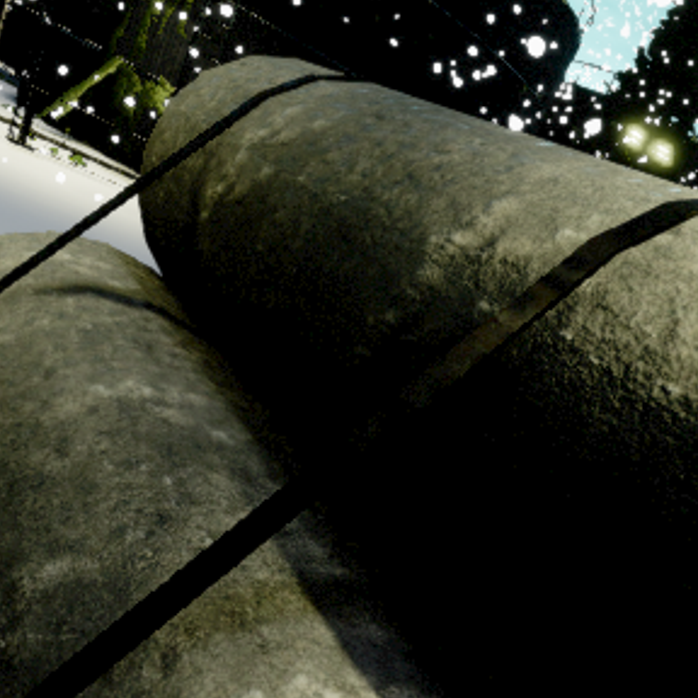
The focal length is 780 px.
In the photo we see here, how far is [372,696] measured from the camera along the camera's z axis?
2.05 m

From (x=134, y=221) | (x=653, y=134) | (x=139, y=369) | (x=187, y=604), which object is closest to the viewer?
(x=187, y=604)

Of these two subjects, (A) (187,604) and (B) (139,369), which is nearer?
(A) (187,604)

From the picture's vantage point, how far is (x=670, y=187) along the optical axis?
287cm

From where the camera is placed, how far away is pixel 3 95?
33502 millimetres

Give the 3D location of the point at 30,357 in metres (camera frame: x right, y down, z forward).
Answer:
(-1.47, 0.10, 4.18)

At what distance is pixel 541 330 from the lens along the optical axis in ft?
7.71

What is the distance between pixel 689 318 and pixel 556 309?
445mm

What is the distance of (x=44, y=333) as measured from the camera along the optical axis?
4398 millimetres

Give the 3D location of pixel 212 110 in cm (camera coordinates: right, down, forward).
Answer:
(-76, -138, 547)

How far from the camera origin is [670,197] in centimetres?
272

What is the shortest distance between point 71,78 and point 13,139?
7.56 metres

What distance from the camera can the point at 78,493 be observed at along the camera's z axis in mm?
3054

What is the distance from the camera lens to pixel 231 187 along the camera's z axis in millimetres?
4654

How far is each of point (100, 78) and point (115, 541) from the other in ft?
91.6

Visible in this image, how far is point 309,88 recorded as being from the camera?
5038 millimetres

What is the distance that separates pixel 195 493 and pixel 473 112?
94.1 ft

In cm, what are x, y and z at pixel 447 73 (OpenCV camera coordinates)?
(362, -898, 2872)

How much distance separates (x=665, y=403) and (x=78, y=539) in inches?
79.4

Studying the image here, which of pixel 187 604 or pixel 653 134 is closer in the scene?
pixel 187 604

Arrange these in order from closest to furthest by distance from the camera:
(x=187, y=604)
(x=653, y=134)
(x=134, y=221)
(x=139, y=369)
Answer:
(x=187, y=604), (x=139, y=369), (x=134, y=221), (x=653, y=134)

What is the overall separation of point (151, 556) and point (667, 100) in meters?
37.1
